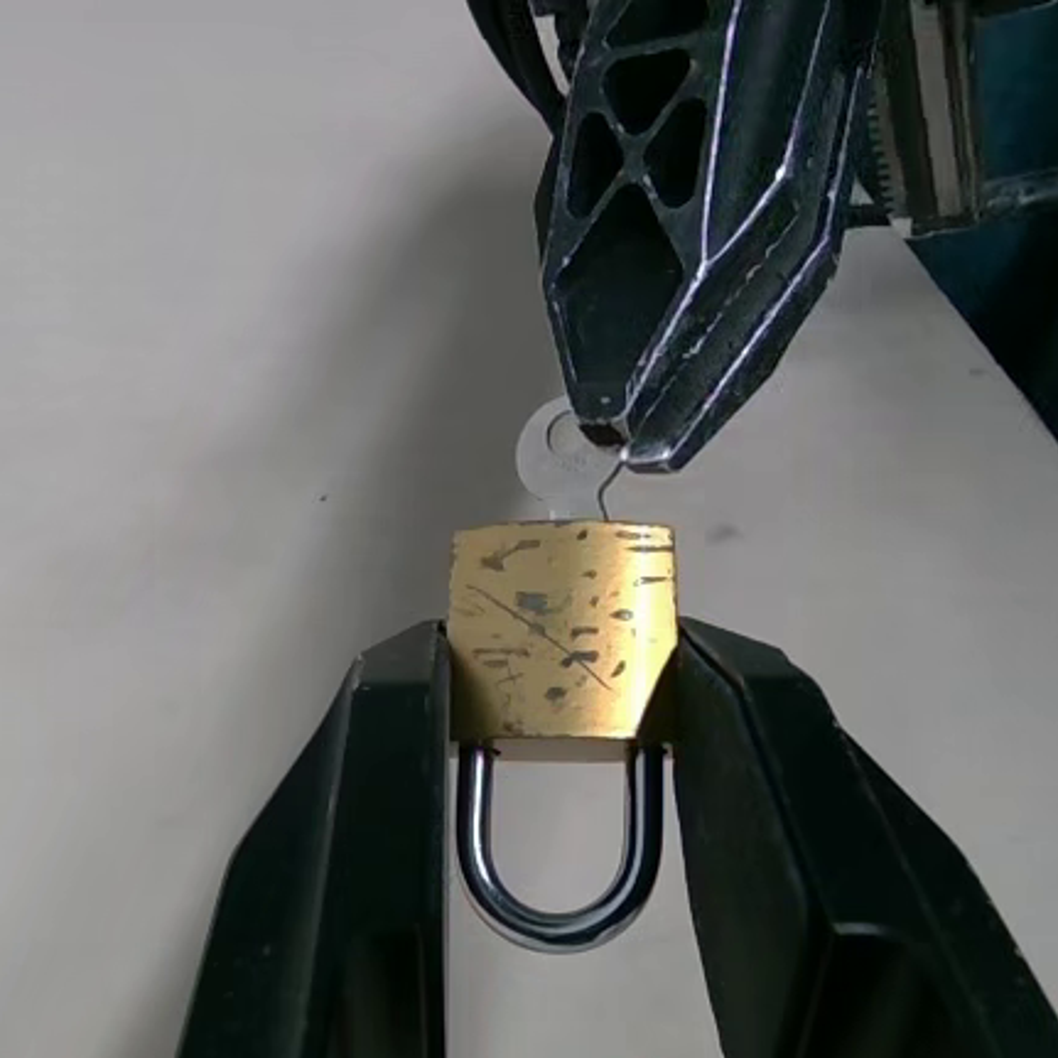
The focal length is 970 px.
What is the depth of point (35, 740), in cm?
17.0
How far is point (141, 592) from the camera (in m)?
0.190
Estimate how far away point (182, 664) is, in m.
0.183
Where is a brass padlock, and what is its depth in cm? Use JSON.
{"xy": [558, 607], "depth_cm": 9.2}
